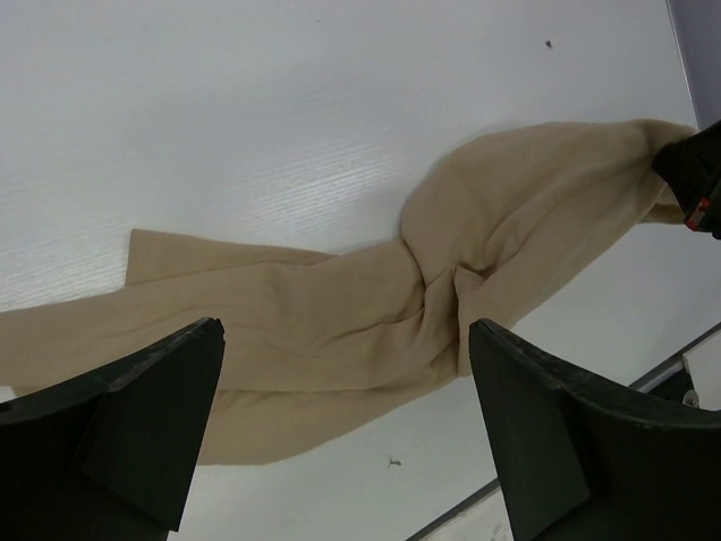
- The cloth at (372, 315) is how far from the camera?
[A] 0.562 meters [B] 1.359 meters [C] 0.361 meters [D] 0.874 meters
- [C]
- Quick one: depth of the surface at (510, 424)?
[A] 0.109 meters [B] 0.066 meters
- [A]
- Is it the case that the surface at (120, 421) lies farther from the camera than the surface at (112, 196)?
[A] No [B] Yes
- [A]
